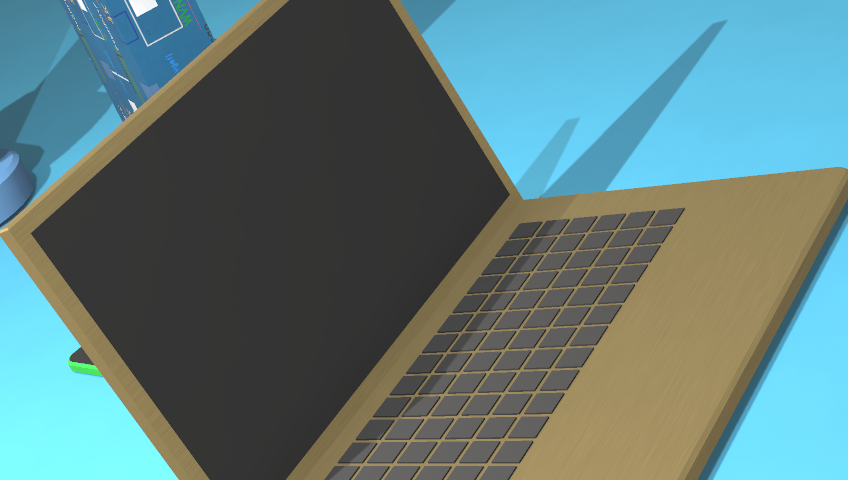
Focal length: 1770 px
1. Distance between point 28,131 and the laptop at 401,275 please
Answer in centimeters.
The estimated distance from the laptop at 401,275 to point 28,131 is 78.0 cm.
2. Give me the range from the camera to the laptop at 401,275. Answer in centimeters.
The estimated depth of the laptop at 401,275 from the camera is 99.9 cm.
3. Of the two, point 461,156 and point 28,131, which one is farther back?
Of point 461,156 and point 28,131, the one sitting further away is point 28,131.
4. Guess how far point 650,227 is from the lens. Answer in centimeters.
The range from the camera to point 650,227 is 100.0 cm.
